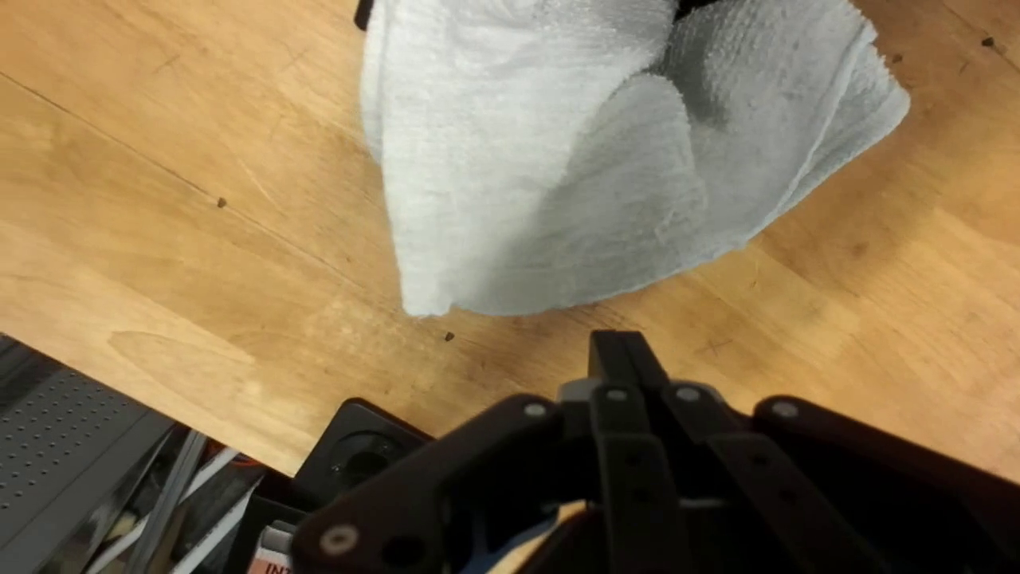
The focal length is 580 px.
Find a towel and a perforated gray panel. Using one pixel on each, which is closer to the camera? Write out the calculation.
Towel: at (494, 175), depth ~ 17.5 cm
Perforated gray panel: at (55, 447), depth ~ 94.1 cm
Compare the depths: 17.5 < 94.1
Closer to the camera: towel
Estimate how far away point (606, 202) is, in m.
0.175
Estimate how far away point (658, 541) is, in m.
0.076
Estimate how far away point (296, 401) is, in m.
0.380
